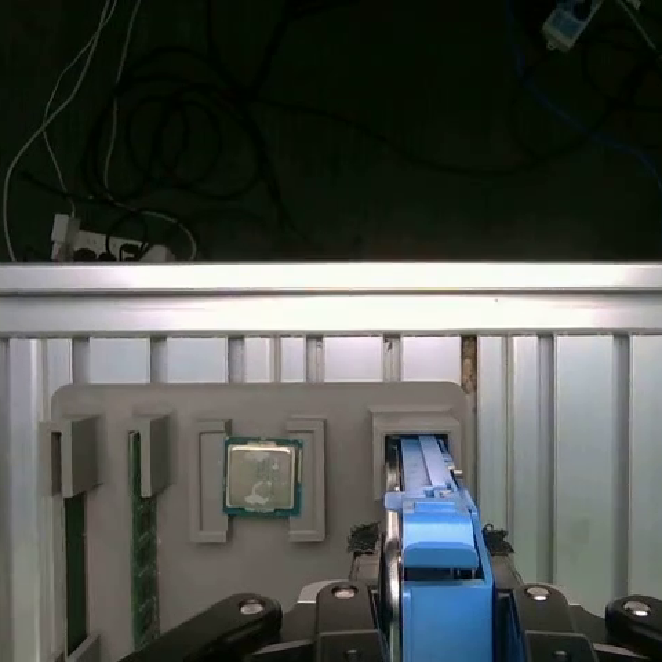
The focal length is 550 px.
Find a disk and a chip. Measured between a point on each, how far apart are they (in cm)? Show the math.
Disk: at (437, 586), depth ≈ 11.8 cm
Chip: at (262, 477), depth ≈ 25.7 cm
Gap across the image ≈ 7.2 cm
Depth gap = 25.7 - 11.8 = 13.9 cm
Total distance = √(gap across the image² + depth gap²) = √(7.2² + 13.9²) = 15.7 cm
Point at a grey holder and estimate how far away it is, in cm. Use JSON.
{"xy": [339, 415], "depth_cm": 26.8}
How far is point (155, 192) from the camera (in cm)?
108.5
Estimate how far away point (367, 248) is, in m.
1.09
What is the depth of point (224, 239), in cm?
108.6
